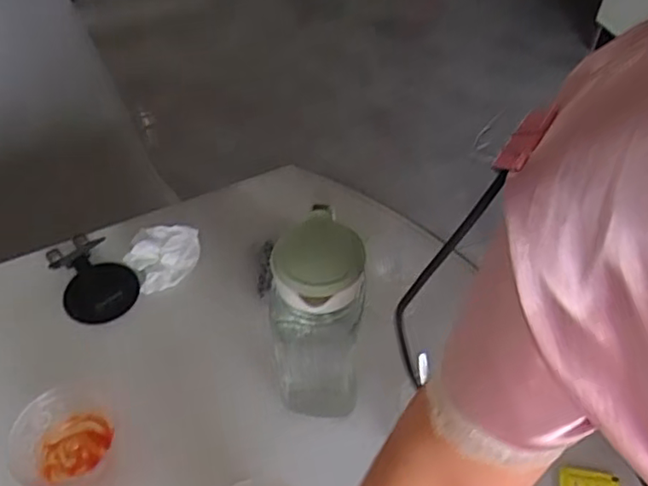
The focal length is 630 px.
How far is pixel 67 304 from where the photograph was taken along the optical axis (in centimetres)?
76.0

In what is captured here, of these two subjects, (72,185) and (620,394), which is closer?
(620,394)

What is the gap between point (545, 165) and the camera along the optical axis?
0.931 feet

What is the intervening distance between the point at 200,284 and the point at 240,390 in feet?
0.529

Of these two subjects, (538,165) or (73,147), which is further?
(73,147)

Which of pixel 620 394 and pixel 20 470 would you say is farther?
pixel 20 470

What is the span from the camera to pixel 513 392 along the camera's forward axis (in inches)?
13.43

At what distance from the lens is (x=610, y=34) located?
2284mm

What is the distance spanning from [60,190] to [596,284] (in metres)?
1.430

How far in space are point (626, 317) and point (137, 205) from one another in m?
1.508

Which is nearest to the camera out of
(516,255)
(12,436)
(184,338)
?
(516,255)

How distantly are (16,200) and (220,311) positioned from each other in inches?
36.05

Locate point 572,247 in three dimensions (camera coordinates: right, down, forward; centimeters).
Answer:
(10.9, 0.2, 27.8)

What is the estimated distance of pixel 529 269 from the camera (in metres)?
0.293

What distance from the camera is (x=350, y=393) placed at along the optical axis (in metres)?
0.654

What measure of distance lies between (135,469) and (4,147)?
95.2 centimetres

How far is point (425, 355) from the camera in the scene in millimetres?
622

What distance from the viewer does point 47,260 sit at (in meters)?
0.797

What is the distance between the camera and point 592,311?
29.0 centimetres

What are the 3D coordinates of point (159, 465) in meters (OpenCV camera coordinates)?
(-0.169, 0.228, 0.647)

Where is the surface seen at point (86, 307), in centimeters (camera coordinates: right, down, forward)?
(-28.5, 7.7, 75.9)

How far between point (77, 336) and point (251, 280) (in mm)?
215

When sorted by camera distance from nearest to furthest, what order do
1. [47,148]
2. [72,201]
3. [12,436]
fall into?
[12,436], [47,148], [72,201]
